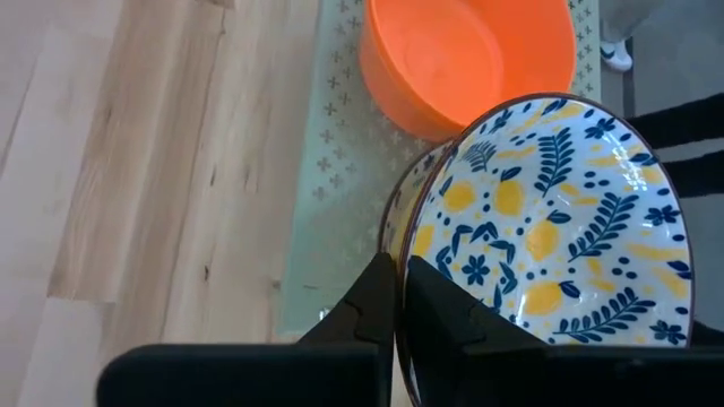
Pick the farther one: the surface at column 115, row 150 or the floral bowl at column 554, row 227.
the surface at column 115, row 150

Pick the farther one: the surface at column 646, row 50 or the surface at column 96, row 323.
the surface at column 646, row 50

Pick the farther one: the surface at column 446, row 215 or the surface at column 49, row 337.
the surface at column 49, row 337

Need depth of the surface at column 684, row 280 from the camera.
13.0 cm

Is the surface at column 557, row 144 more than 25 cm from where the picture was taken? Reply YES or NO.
NO

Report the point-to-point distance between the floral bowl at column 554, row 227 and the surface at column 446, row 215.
4.9 cm

